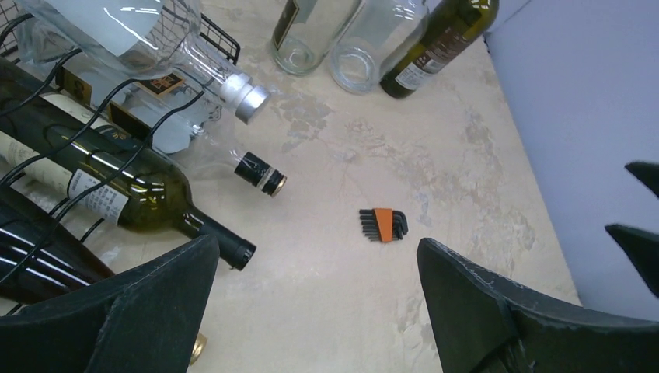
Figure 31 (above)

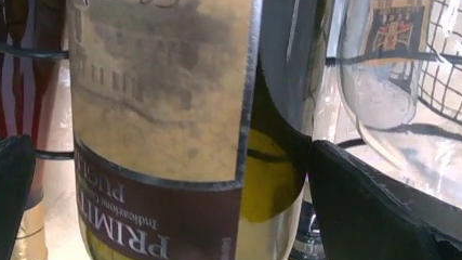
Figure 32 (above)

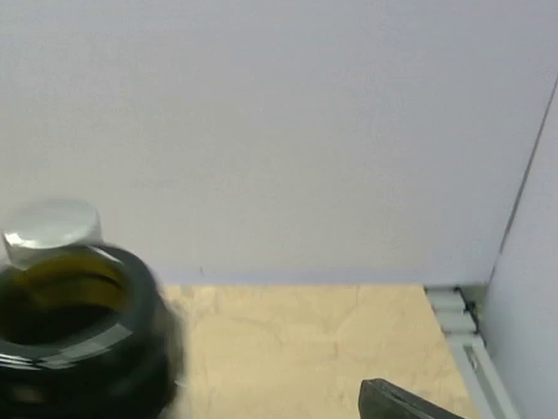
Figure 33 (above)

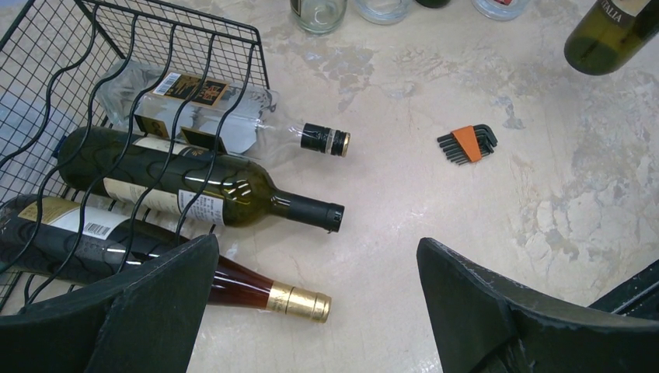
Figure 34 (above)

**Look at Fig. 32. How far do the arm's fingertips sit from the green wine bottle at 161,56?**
The gap is 5.1 centimetres.

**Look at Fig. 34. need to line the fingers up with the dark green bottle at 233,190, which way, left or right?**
Should be left.

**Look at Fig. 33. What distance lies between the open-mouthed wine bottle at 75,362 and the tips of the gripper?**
Close to 9.3 centimetres.

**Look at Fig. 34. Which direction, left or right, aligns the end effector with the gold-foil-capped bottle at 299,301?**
Left, judging by the image.

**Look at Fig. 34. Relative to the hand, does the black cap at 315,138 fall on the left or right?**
That's left.

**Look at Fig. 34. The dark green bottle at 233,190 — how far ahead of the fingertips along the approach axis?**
That'd be 14.0 centimetres.

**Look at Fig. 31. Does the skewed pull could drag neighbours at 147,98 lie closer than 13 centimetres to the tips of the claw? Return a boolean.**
false

